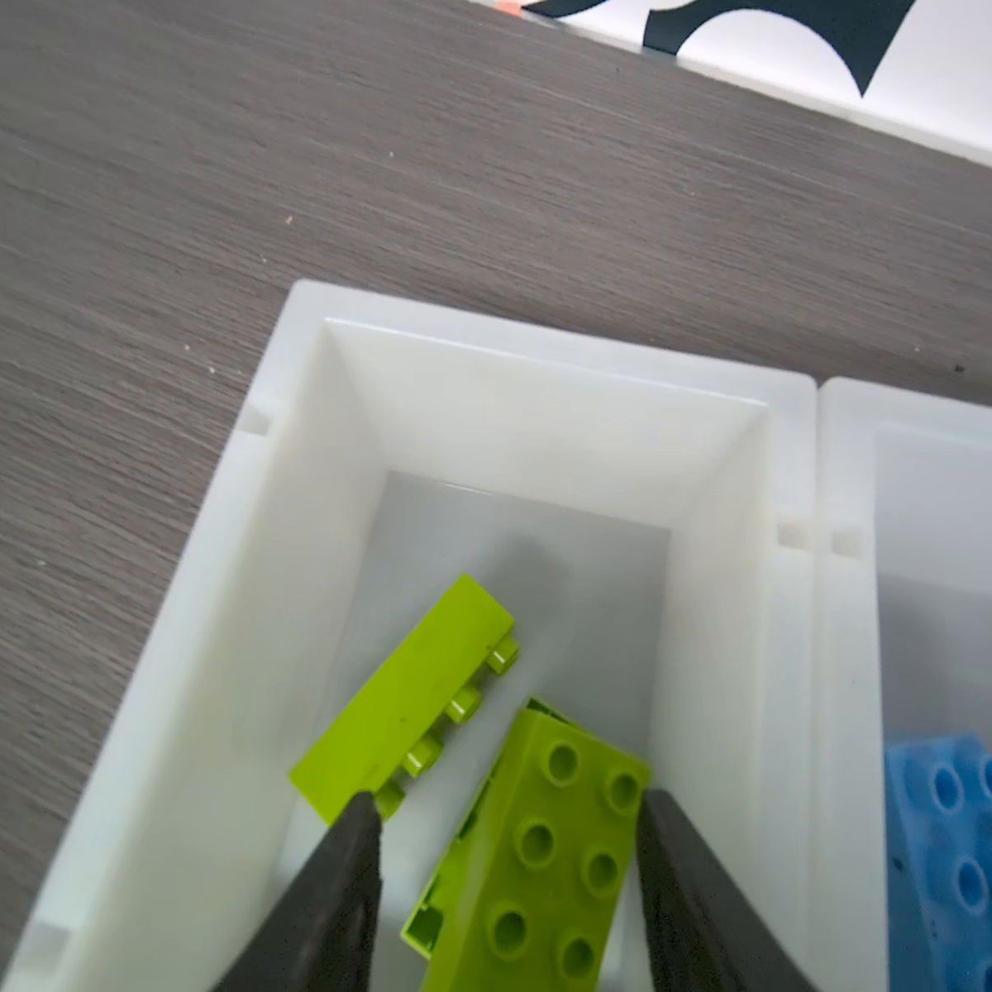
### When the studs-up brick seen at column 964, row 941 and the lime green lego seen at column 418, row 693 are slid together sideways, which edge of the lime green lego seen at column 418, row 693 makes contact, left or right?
Right.

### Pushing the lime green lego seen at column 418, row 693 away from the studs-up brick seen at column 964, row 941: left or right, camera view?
Left.

